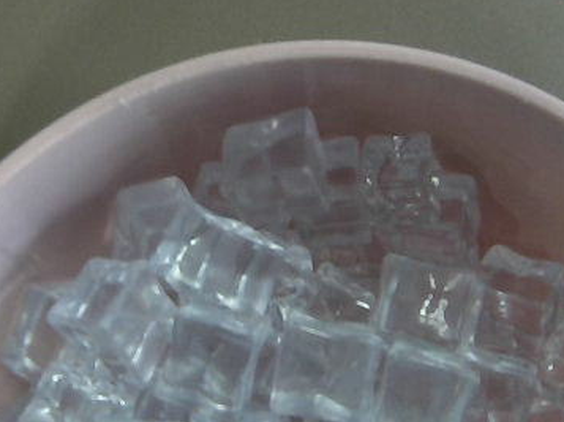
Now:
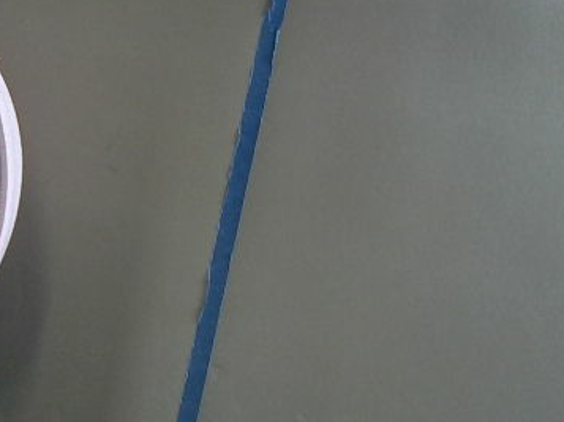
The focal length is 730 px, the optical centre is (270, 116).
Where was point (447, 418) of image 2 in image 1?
out of view
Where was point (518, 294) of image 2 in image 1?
out of view
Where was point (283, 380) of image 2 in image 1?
out of view
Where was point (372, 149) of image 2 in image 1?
out of view
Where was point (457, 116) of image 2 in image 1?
out of view
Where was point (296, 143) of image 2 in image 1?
out of view
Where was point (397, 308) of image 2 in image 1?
out of view
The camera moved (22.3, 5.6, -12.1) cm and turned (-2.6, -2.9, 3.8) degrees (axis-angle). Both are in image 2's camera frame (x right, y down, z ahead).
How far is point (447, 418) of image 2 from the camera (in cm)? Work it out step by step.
Same point in image 1: out of view, so can't triangulate
Estimated depth ~ 37.1 cm
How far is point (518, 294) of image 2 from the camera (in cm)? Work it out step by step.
Same point in image 1: out of view, so can't triangulate
Estimated depth ~ 37.1 cm
